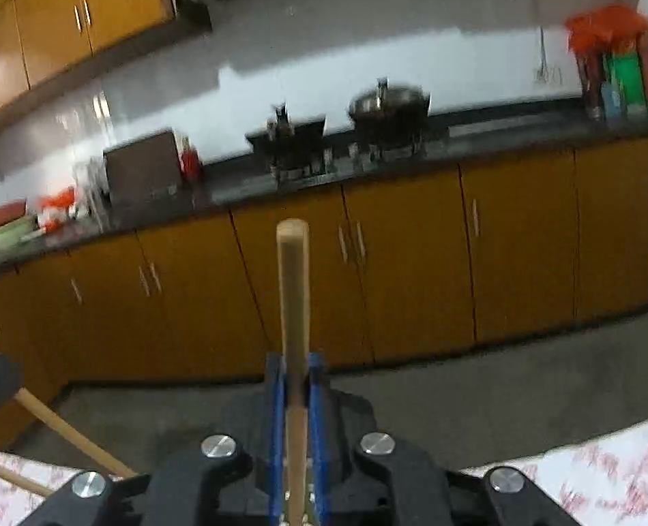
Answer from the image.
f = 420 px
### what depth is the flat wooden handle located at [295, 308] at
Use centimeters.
Approximately 9.7 centimeters.

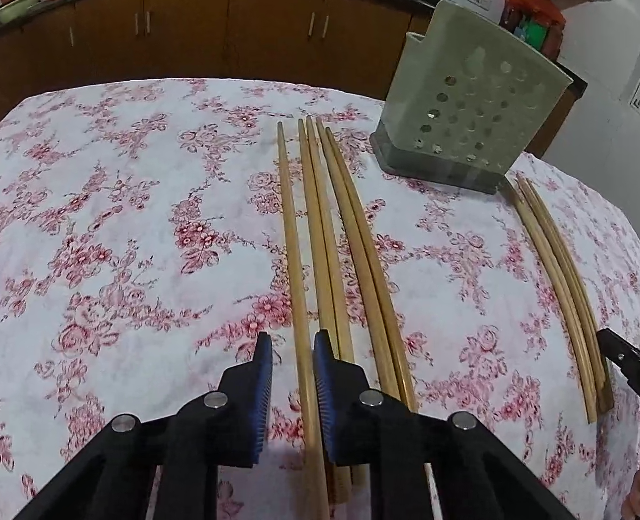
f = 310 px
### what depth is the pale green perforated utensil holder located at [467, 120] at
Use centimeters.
Approximately 19.1 centimeters.

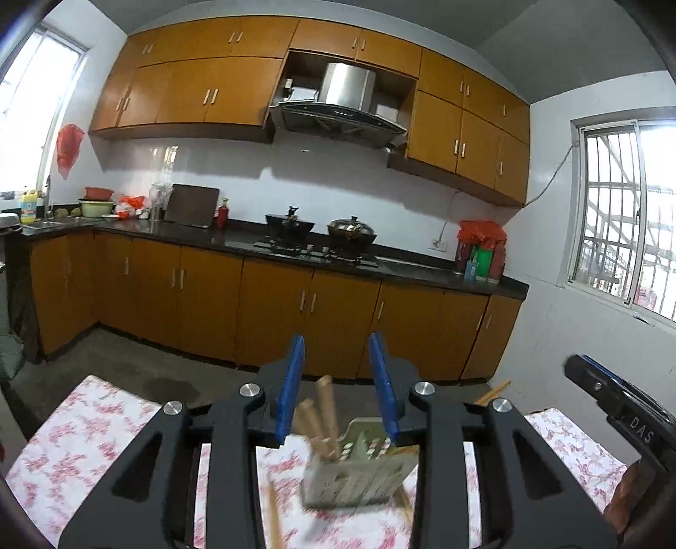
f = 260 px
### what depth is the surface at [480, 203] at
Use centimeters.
Approximately 197.1 centimeters.

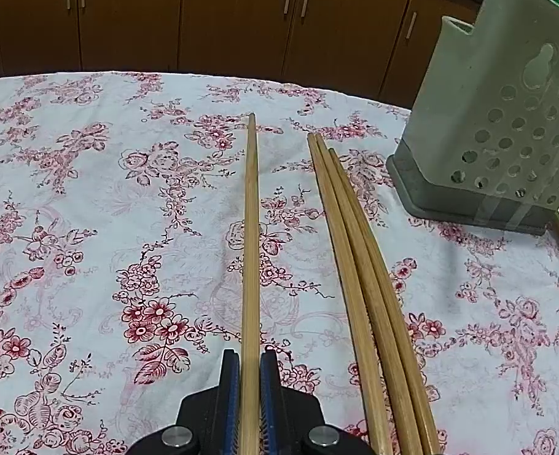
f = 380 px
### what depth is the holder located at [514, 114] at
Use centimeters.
Approximately 15.9 centimeters.

